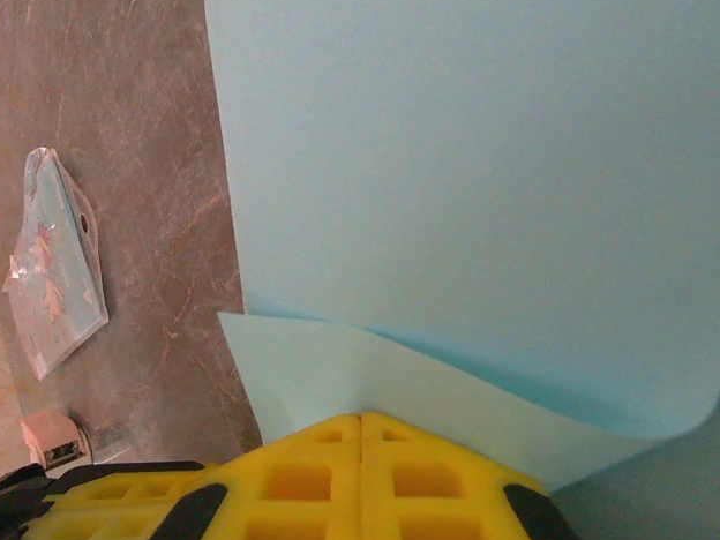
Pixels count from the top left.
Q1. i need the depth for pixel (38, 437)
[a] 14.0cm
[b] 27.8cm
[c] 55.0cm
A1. [b]

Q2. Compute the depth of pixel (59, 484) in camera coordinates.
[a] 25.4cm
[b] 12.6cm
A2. [b]

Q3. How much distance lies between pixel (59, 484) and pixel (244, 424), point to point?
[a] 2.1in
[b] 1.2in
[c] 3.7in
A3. [a]

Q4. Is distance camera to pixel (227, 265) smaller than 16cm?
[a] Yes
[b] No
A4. [a]

